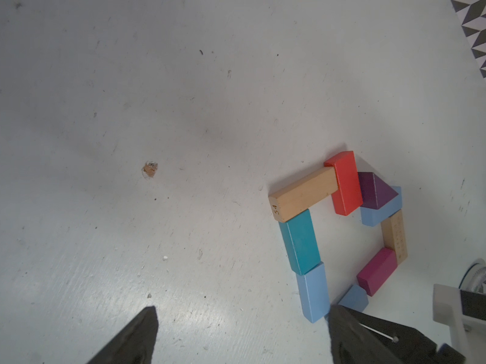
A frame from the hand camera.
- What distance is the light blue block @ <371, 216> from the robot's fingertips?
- 24.0 centimetres.
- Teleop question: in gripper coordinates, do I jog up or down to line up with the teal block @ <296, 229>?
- Down.
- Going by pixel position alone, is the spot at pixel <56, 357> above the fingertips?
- No.
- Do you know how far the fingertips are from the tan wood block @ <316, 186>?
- 15.5 centimetres.
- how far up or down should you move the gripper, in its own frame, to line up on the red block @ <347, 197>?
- 2.2 centimetres down.
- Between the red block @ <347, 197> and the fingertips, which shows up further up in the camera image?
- The red block @ <347, 197>.
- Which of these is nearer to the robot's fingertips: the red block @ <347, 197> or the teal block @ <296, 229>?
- The teal block.
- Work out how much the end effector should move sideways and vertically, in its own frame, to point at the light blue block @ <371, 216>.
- 17.9 centimetres right, then 5.3 centimetres down.
